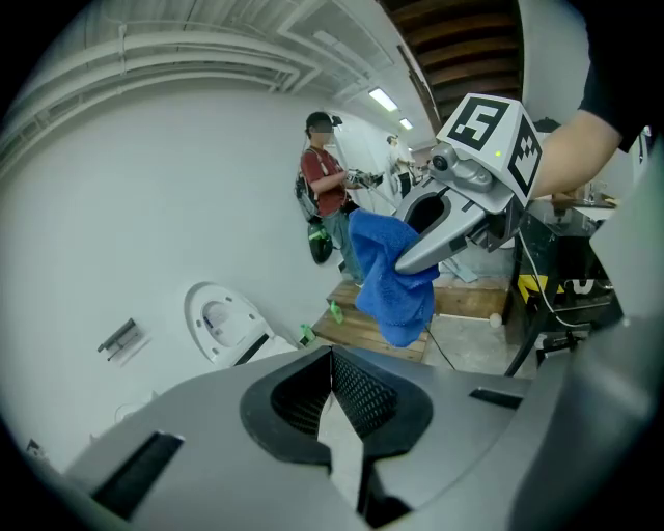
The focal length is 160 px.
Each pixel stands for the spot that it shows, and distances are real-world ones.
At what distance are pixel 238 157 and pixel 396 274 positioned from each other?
147.4 centimetres

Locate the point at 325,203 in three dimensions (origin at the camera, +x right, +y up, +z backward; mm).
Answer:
(-46, 461, -1108)

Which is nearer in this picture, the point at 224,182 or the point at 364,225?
the point at 364,225

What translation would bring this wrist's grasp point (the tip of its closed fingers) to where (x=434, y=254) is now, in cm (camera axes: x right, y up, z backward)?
(8.8, 6.4, -2.2)

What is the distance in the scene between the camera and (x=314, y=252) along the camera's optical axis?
4.809 feet

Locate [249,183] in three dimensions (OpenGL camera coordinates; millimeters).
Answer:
(-655, 668, -1090)

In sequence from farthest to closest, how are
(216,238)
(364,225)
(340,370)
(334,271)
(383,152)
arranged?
(383,152) → (334,271) → (216,238) → (364,225) → (340,370)

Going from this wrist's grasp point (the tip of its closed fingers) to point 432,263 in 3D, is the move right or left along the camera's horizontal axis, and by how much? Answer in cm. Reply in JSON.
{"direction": "right", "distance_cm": 9.2}

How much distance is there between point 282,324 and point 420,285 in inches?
51.61

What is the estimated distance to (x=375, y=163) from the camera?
8.229 feet

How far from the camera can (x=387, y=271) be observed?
0.163 meters

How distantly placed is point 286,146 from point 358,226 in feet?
5.612

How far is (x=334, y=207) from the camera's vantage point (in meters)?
1.114

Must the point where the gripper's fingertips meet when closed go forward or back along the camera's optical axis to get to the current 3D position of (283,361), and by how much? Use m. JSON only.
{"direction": "back", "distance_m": 0.030}

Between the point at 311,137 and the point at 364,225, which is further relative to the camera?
the point at 311,137

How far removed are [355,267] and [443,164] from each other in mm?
1251

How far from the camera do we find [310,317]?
1495mm

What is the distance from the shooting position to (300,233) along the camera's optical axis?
144.1 cm

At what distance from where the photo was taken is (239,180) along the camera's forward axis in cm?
102.9

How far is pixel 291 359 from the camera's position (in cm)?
8.4

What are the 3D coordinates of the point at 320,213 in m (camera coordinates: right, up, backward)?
(-0.087, 0.406, -1.159)

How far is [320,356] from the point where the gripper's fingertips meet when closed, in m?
0.023

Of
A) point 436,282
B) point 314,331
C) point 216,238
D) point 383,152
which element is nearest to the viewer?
point 216,238

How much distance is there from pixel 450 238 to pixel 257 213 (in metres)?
1.305

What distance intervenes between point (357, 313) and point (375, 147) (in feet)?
9.810

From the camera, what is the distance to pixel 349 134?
81.42 inches

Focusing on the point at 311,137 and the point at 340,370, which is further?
the point at 311,137
